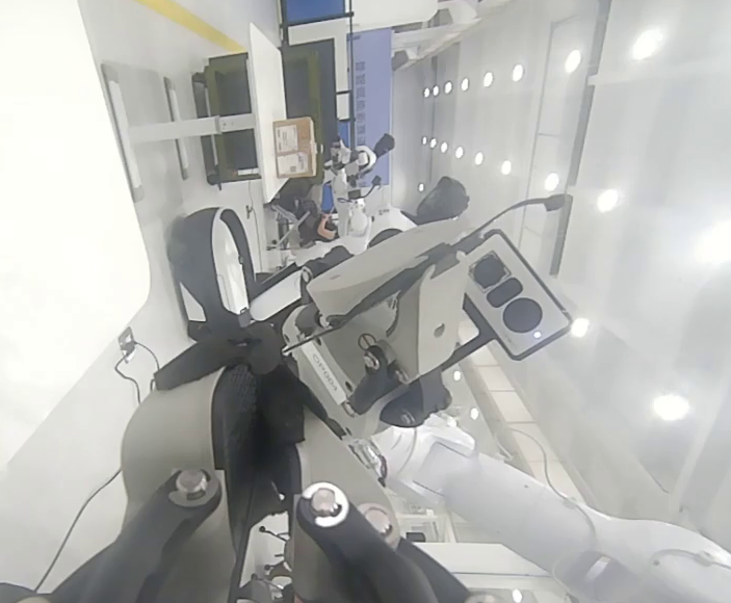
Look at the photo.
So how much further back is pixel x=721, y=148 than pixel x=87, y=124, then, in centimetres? approx. 385 centimeters
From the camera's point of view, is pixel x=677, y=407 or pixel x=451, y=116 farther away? pixel x=451, y=116
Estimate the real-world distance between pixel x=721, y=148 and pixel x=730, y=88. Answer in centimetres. approx. 40 centimeters
